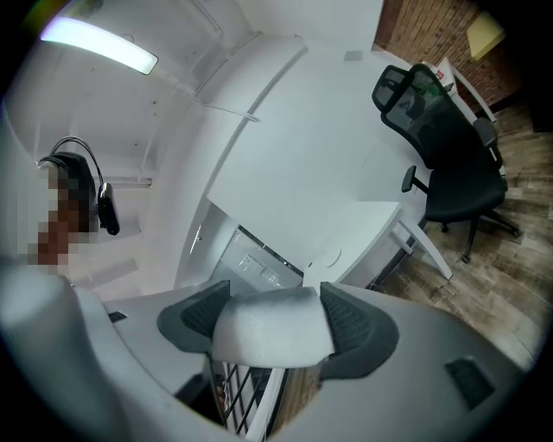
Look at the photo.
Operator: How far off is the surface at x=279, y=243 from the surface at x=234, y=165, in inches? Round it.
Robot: About 40 in.
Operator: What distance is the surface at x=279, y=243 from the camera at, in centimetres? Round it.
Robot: About 135 cm.
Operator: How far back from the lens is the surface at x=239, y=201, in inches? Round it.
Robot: About 56 in.
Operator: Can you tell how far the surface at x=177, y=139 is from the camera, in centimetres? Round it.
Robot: About 149 cm.
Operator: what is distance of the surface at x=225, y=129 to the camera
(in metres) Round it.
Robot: About 1.28 m.
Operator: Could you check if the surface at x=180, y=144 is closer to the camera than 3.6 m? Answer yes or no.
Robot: Yes.
